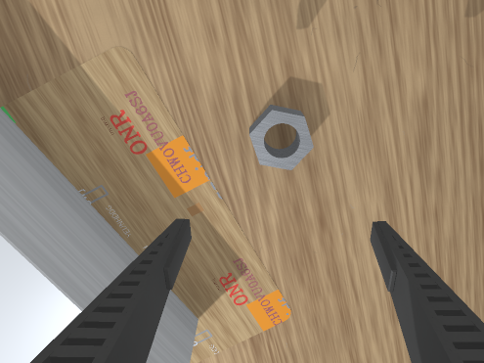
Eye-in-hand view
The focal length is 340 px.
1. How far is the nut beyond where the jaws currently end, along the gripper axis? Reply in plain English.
About 3.4 inches.
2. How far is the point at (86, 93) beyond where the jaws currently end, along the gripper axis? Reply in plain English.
About 3.7 inches.
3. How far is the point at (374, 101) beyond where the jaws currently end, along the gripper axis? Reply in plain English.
About 4.3 inches.
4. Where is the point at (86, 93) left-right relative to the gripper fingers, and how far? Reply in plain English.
It comes to 5.1 inches to the left.
